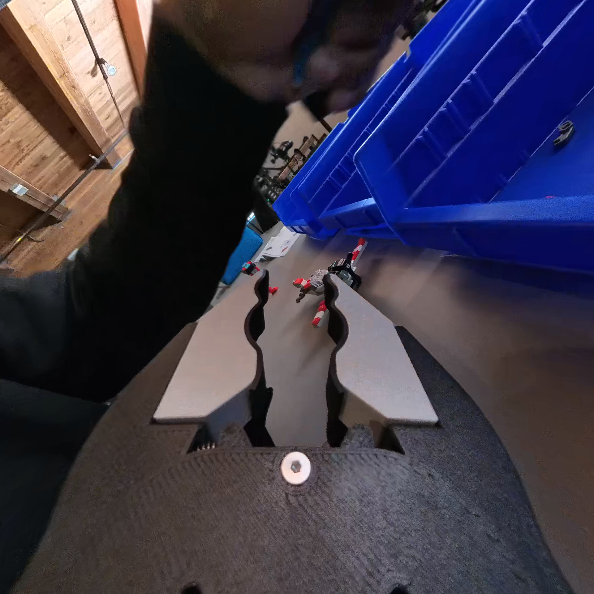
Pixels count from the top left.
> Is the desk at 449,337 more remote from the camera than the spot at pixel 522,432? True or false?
True.
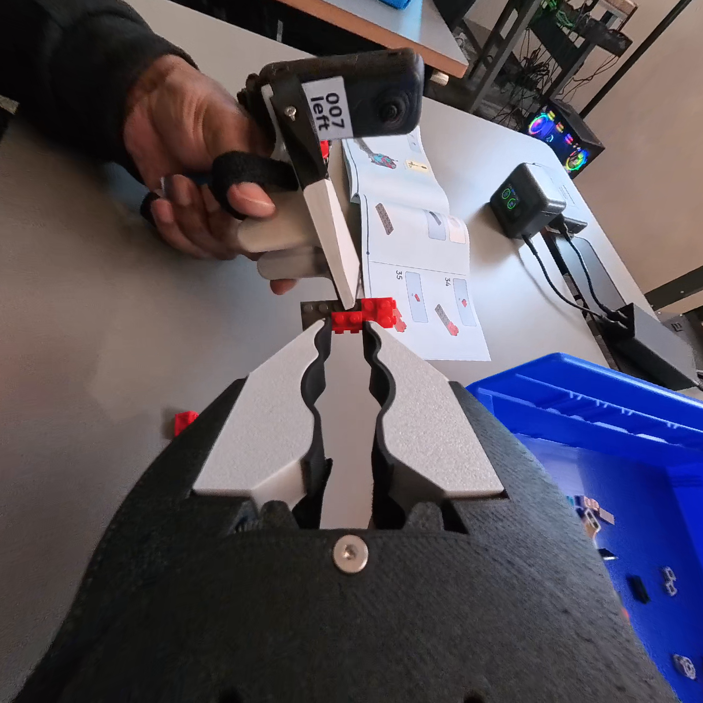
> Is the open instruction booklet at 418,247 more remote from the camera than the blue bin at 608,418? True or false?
True.
